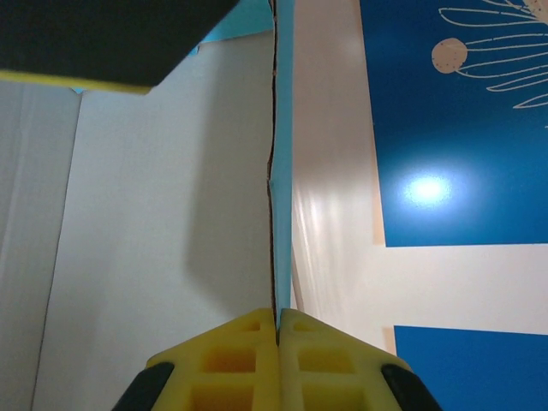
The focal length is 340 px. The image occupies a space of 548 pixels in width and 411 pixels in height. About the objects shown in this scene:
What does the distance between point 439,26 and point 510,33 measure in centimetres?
7.0

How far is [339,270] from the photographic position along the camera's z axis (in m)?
0.503

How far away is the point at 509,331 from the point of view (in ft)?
1.448

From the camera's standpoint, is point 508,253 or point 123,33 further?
point 508,253

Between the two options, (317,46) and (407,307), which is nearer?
(317,46)

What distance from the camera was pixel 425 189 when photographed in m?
0.424

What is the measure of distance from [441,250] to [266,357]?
0.435 meters

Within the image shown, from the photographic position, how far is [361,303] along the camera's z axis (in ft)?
1.661

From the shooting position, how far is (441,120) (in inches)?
15.55

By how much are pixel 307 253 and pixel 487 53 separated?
1.097ft

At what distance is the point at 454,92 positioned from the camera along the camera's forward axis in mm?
382

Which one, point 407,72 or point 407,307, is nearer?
point 407,72

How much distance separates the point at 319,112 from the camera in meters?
0.442

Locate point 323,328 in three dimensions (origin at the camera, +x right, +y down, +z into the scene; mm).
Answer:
(12, 29, 78)

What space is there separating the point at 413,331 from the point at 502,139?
28.9 centimetres

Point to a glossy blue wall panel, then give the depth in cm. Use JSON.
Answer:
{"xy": [461, 128], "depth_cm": 39.0}

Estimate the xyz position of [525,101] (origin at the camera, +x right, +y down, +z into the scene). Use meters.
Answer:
(0.275, -0.113, 0.362)

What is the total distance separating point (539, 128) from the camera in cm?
36.4
